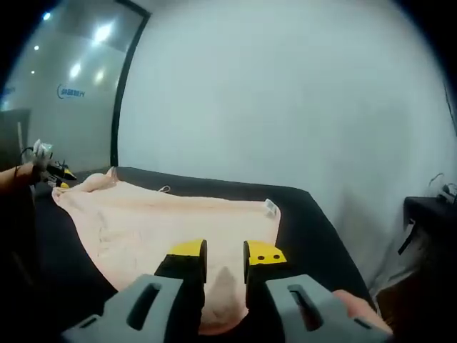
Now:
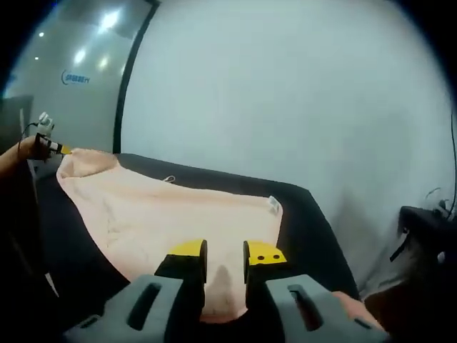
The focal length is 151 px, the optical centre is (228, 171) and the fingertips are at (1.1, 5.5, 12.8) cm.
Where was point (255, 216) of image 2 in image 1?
[251, 221]
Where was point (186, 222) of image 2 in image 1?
[180, 230]
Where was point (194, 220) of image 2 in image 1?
[189, 228]
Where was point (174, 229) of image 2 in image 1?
[168, 237]
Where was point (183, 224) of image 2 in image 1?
[177, 232]
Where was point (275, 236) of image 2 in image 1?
[273, 239]
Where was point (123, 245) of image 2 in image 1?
[115, 254]
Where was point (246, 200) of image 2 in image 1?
[242, 205]
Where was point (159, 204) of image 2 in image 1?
[154, 213]
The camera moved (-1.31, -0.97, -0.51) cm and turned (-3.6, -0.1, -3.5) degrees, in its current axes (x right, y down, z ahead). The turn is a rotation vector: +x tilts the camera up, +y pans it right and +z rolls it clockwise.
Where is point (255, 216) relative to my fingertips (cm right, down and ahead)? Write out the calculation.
Match in image 1: (251, 221)
Lens distortion: small
Corrected for the turn = (251, 221) rotated by (3.6, 0.1, 3.5) degrees = (248, 212)
Parallax in x = 248 − 255 = -7 px, too small to triangulate
Depth ≈ 30.6 cm
Right of the camera ≈ 5.8 cm
Down from the camera ≈ 9.7 cm
Offset = (right, down, depth) − fingertips = (5.8, 9.7, 30.6) − (1.1, 5.5, 12.8) = (4.7, 4.2, 17.8) cm
Between the fingers? no
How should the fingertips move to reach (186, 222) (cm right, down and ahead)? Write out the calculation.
Match in image 1: (180, 230)
Lens distortion: small
Corrected for the turn = (180, 230) rotated by (3.6, 0.1, 3.5) degrees = (178, 216)
Parallax in x = 178 − 186 = -8 px, too small to triangulate
Depth ≈ 25.6 cm
Right of the camera ≈ -7.7 cm
Down from the camera ≈ 9.4 cm
Offset = (right, down, depth) − fingertips = (-7.7, 9.4, 25.6) − (1.1, 5.5, 12.8) = (-8.8, 3.9, 12.8) cm
Between the fingers? no
